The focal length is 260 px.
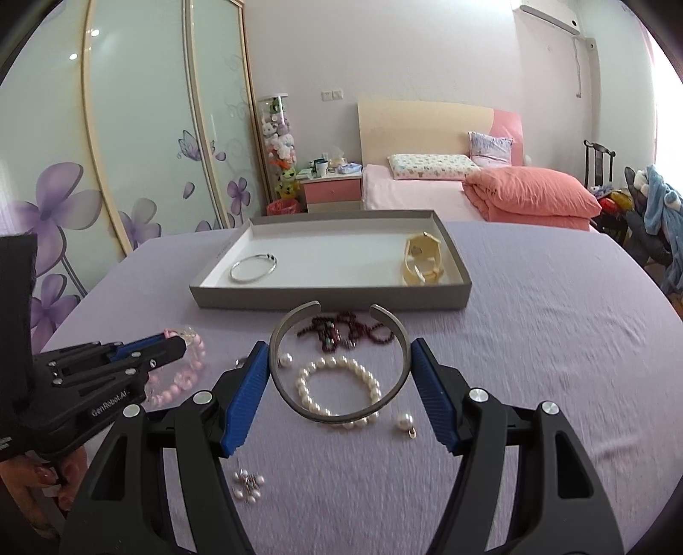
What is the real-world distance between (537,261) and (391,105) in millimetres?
1923

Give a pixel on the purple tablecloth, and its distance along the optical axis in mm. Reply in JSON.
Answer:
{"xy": [534, 341], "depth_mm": 204}

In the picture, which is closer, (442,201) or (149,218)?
(149,218)

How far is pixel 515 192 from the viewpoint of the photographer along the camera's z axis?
0.919 m

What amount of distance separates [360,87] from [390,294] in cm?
209.2

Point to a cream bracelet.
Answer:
[423, 258]

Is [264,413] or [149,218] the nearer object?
[264,413]

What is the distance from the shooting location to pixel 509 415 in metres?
0.063

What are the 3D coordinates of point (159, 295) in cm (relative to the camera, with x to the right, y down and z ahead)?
(-27.9, 2.8, 33.5)

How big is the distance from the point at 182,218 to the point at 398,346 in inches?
51.98

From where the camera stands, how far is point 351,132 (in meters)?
1.911

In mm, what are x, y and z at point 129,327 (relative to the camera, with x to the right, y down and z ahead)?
(-295, 71, 276)

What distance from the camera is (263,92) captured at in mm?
1732

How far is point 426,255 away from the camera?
1.077 feet

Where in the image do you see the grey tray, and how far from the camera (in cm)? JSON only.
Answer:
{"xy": [333, 299], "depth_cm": 26.0}

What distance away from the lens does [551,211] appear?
2.910ft

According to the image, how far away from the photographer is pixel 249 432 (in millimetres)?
169

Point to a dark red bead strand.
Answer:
(345, 330)

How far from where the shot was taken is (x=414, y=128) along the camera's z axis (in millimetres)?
1781

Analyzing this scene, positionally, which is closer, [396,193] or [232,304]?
[232,304]

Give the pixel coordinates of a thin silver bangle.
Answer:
(253, 268)

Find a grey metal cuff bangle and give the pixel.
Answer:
(298, 401)

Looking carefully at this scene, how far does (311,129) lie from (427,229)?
192.6 cm
